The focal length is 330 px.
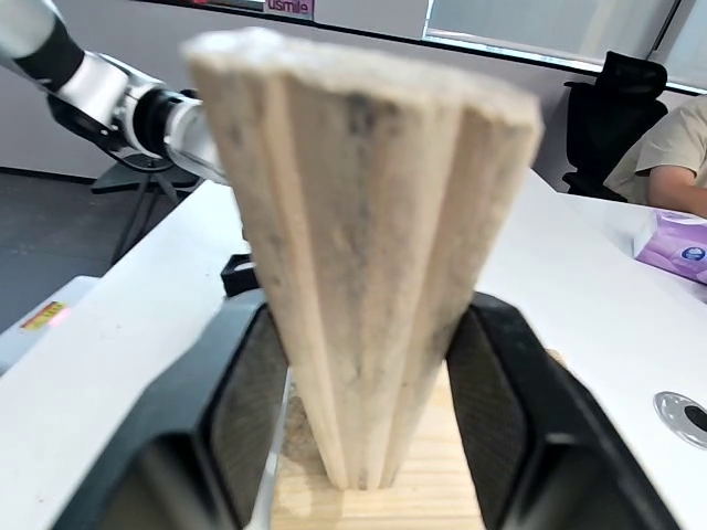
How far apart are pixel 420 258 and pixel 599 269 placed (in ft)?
1.573

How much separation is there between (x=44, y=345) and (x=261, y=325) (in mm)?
317

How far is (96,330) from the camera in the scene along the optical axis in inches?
11.46

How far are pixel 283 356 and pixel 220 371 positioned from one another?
24 mm

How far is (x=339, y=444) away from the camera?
0.403ft

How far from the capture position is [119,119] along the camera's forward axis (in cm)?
29.0

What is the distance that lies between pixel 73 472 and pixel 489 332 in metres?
0.264

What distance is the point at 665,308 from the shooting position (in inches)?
14.97

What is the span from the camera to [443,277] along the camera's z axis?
0.065 metres

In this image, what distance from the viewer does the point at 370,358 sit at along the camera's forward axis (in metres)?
0.078

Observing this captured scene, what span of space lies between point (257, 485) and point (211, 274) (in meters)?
0.328

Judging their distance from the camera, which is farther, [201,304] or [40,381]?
[201,304]

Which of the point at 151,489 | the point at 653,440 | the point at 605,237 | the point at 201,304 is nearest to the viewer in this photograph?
the point at 151,489

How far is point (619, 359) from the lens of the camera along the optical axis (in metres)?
0.308

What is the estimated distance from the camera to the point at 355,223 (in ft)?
0.187

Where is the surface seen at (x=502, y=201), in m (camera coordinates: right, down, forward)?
(0.025, -0.014, 0.059)

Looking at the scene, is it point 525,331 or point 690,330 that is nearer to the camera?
point 525,331

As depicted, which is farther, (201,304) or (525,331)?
(201,304)

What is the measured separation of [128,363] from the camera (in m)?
0.267

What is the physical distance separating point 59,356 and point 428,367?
0.318 m

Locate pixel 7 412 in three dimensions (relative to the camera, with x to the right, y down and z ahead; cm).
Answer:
(-24.4, 9.0, 22.8)

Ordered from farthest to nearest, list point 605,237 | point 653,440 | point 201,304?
point 605,237, point 201,304, point 653,440

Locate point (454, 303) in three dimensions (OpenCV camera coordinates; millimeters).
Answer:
(20, 4, 71)
